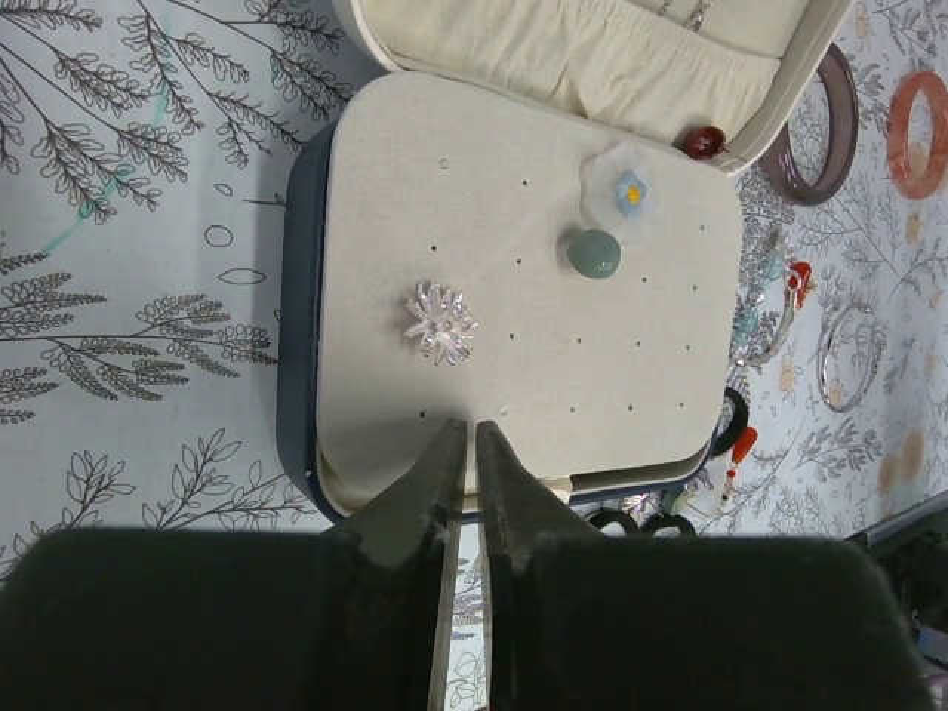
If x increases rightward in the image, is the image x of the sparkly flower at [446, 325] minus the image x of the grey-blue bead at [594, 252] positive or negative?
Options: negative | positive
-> negative
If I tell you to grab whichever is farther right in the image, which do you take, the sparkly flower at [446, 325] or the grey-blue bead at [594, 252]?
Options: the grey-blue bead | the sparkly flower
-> the grey-blue bead
